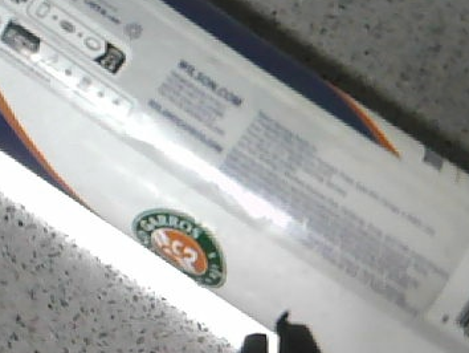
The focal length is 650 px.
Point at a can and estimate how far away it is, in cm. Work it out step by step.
Location: (439, 295)
Endpoints: (198, 283), (330, 85)
Size in the image = √((330 - 198)² + (283 - 85)²) = 238 px
Actual size ≈ 6.9 cm
Depth = focal length · actual size / size in the image = 650 · 6.9 / 238 = 18.8 cm
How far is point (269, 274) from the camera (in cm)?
17.8
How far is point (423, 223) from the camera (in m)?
0.174
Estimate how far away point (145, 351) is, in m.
0.246
